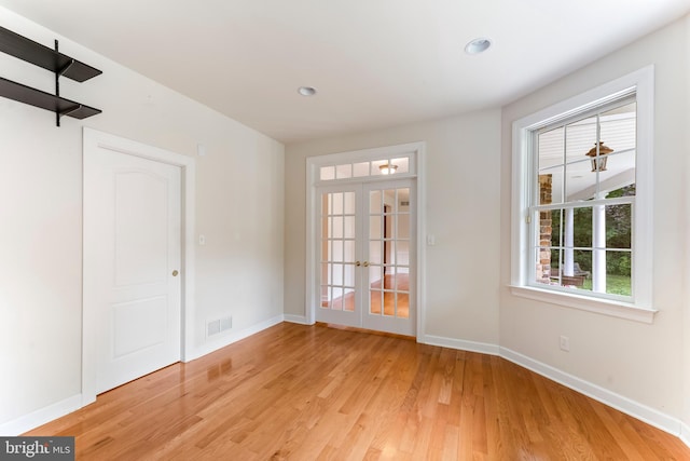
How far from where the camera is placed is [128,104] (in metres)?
2.49

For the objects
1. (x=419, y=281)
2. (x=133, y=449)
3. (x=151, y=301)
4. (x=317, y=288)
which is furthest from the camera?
(x=317, y=288)

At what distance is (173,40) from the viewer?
2096mm

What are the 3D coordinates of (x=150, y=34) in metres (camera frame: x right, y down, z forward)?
(-1.35, -1.36, 2.03)

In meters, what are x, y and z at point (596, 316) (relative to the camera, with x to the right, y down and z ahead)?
(2.01, 0.69, 2.34)

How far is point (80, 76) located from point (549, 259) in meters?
4.15

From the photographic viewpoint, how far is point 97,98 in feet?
7.52

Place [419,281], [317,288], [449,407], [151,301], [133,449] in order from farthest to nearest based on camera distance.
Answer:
[317,288] → [419,281] → [151,301] → [449,407] → [133,449]

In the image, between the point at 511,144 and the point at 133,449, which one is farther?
the point at 511,144

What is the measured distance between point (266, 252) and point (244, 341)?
1.18 meters

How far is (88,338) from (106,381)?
43 cm

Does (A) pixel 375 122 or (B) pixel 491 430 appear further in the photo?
(A) pixel 375 122

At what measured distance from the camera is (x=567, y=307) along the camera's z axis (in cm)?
254

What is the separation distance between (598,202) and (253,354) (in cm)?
352

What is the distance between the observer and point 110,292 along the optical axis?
7.89 ft

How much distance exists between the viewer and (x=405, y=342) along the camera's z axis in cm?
353

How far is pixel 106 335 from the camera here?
2367 mm

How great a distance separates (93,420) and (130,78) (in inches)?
104

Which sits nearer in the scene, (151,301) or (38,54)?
(38,54)

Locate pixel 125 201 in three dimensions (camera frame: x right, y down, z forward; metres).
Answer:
(-1.89, -0.25, 2.53)

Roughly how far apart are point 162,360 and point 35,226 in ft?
5.17

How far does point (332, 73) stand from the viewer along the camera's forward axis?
251 centimetres

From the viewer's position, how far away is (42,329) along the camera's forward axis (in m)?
1.98
